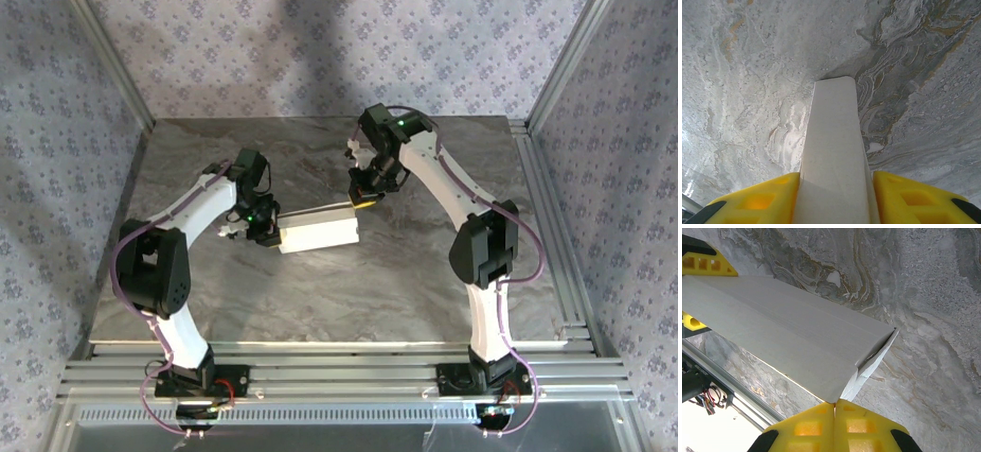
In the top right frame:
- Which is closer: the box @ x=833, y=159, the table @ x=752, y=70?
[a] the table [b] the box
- [b] the box
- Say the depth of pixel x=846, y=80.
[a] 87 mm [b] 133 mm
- [b] 133 mm
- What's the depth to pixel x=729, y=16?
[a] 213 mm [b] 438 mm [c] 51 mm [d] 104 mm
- [d] 104 mm
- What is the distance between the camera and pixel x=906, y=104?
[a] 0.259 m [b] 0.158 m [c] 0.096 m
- [b] 0.158 m
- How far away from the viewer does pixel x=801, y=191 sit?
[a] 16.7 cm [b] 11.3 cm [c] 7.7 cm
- [c] 7.7 cm
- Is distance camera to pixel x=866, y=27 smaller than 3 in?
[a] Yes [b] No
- [b] No
